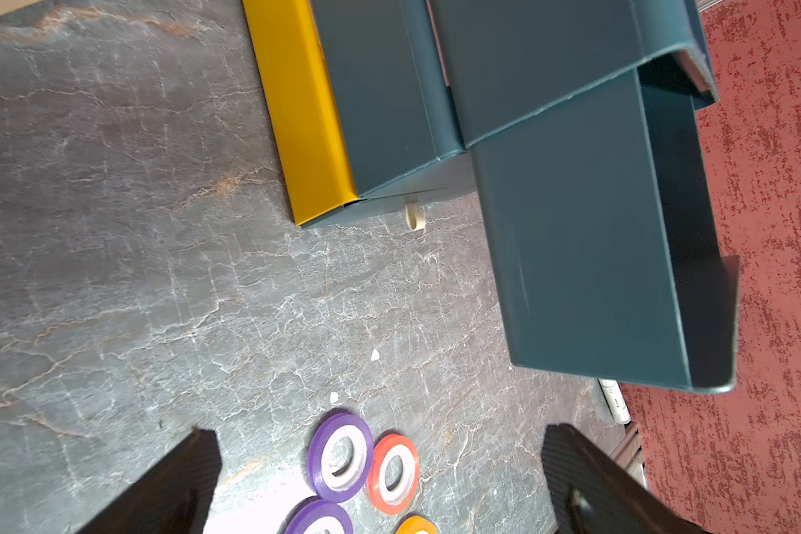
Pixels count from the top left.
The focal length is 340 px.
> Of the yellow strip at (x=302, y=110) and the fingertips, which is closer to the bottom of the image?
The fingertips.
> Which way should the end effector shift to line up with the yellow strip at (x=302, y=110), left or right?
Left.
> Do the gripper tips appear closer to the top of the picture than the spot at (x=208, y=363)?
No.
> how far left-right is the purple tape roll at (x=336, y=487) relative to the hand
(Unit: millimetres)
Left by 32 millimetres.
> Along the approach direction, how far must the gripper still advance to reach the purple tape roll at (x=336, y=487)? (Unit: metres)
0.083 metres.
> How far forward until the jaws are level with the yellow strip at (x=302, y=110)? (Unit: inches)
6.6 inches.
